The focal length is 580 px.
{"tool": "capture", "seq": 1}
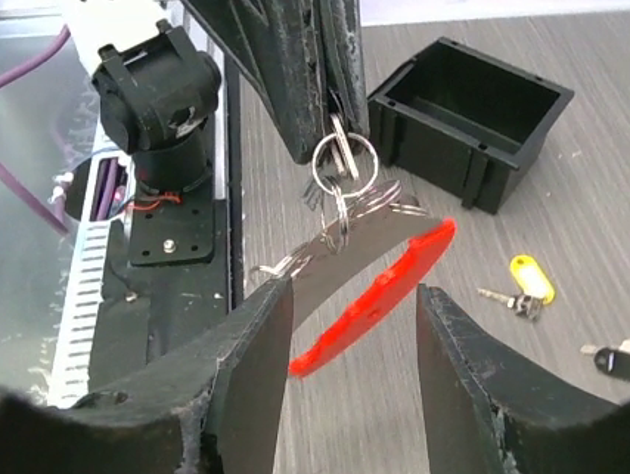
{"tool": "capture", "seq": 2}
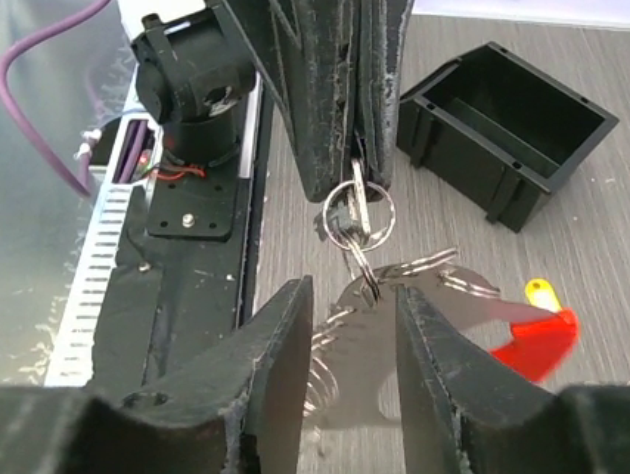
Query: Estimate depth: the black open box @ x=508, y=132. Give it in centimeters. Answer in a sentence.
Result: In camera coordinates, the black open box @ x=508, y=132 has a depth of 56.8 centimeters.
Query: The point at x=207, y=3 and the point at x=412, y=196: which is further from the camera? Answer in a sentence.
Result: Comparing the point at x=207, y=3 with the point at x=412, y=196, the object at greater depth is the point at x=412, y=196.
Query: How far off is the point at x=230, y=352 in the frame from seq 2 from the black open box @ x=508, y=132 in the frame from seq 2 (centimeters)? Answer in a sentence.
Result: Measured point to point, the black open box @ x=508, y=132 in the frame from seq 2 and the point at x=230, y=352 in the frame from seq 2 are 52.9 centimeters apart.
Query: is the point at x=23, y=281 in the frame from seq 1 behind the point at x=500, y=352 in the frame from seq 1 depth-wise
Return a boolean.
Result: true
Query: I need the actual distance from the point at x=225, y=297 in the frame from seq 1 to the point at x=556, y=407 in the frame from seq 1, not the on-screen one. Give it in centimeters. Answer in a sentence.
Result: A string stretched from the point at x=225, y=297 in the frame from seq 1 to the point at x=556, y=407 in the frame from seq 1 would measure 41.7 centimeters.
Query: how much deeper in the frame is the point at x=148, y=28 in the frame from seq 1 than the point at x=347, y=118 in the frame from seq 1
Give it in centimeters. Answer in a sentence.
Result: Depth-wise, the point at x=148, y=28 in the frame from seq 1 exceeds the point at x=347, y=118 in the frame from seq 1 by 27.0 centimeters.
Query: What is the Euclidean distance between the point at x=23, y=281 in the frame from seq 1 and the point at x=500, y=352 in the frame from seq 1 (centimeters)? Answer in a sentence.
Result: Going straight from the point at x=23, y=281 in the frame from seq 1 to the point at x=500, y=352 in the frame from seq 1 covers 47.6 centimeters.
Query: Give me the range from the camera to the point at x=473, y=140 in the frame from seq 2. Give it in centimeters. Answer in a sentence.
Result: The point at x=473, y=140 in the frame from seq 2 lies at roughly 46.0 centimeters from the camera.
